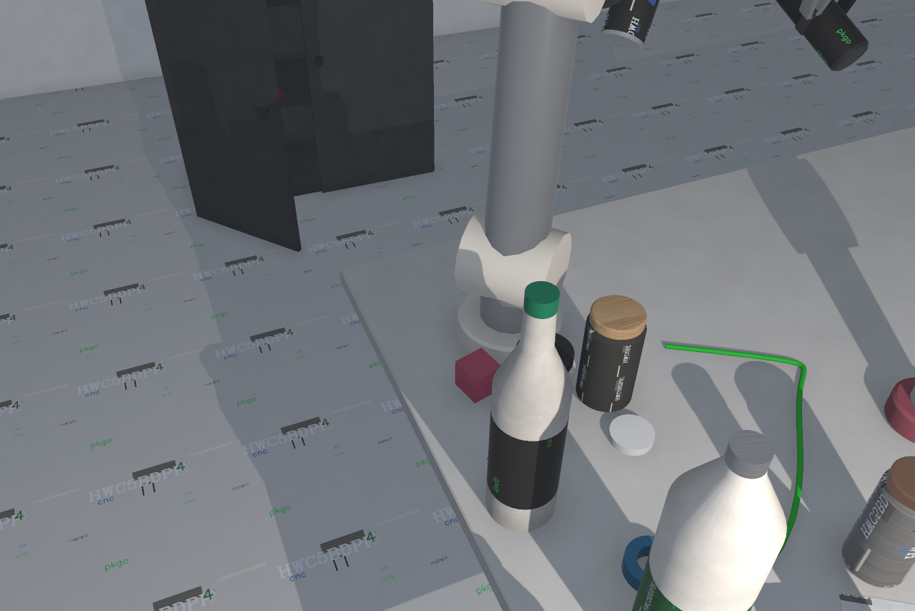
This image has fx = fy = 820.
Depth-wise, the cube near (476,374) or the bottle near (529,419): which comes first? The bottle.
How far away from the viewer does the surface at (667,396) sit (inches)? 39.9 inches.
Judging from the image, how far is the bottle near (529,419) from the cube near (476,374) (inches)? 9.4 inches.
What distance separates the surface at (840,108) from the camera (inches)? 115.6 inches.
